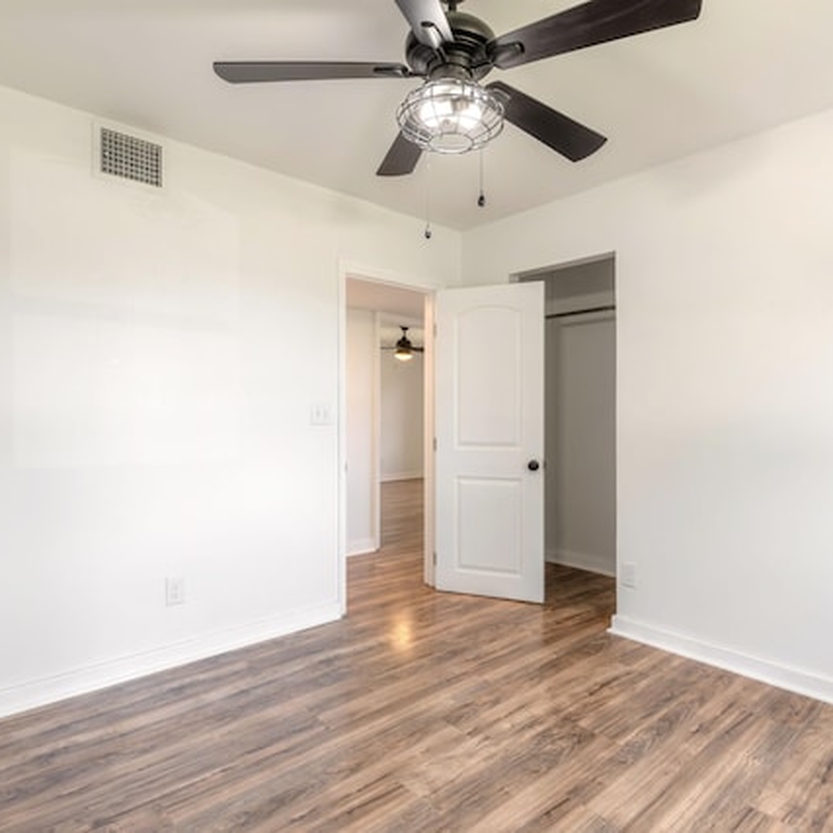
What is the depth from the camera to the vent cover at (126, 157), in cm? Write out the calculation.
Edge pixels: (99, 149), (162, 165)
True size across the view ≈ 30.7 cm
Size in pixels = √((162 - 99)² + (165 - 149)²) = 65 px
Focal length ≈ 560 px
Depth = focal length · true size / size in pixels = 560 · 30.7 / 65 = 264.5 cm
